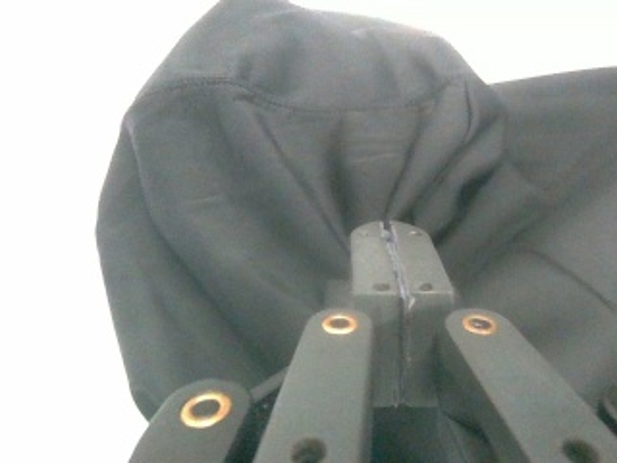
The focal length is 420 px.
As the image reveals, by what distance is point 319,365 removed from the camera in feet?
0.21

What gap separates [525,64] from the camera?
0.26 meters

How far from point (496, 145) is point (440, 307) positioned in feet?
0.43

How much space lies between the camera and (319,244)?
0.527 ft

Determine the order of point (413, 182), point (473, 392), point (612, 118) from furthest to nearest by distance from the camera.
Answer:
point (612, 118) → point (413, 182) → point (473, 392)

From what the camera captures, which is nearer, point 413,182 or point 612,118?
point 413,182

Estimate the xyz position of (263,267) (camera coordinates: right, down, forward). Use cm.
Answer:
(-1.6, 1.3, 15.7)

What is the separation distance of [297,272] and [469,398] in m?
0.10

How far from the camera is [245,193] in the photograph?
6.66 inches

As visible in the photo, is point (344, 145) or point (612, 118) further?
point (612, 118)

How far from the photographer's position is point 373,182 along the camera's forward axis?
0.17 metres

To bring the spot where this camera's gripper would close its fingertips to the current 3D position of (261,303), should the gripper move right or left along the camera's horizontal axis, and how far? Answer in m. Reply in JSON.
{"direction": "left", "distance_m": 0.036}

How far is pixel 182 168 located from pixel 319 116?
5.8 centimetres

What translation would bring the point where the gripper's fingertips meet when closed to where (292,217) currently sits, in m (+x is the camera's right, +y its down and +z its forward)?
(-0.026, -0.013, 0.053)

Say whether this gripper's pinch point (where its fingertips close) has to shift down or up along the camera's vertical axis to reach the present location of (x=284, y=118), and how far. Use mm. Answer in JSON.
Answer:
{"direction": "up", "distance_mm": 53}

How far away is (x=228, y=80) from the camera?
168mm

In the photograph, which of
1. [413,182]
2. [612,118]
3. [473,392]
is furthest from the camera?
[612,118]

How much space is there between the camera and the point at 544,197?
0.624 ft

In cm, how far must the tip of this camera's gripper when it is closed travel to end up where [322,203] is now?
6.0

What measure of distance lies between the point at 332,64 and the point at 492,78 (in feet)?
0.41

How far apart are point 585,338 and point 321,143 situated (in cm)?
14.1

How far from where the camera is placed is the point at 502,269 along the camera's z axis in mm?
185

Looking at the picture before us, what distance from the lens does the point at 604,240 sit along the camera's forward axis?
191mm

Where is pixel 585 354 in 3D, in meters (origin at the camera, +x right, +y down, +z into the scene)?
(0.117, 0.052, 0.167)

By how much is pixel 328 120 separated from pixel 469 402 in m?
0.13

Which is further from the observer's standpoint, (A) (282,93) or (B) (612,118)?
(B) (612,118)

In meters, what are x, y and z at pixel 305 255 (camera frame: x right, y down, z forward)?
(-0.001, 0.009, 0.162)
